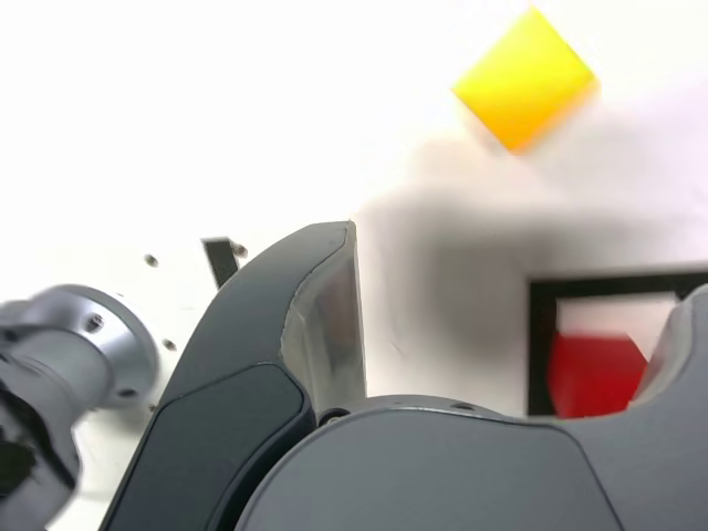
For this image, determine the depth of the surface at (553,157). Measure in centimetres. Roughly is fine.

The surface at (553,157) sits about 22 centimetres away.

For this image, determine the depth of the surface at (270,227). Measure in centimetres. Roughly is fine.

The surface at (270,227) sits about 26 centimetres away.

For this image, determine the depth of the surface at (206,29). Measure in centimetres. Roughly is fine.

The surface at (206,29) sits about 22 centimetres away.

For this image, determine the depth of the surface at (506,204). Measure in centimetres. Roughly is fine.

The surface at (506,204) sits about 23 centimetres away.

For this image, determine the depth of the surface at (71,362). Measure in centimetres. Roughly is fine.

The surface at (71,362) sits about 28 centimetres away.

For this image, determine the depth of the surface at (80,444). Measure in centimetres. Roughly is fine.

The surface at (80,444) sits about 38 centimetres away.

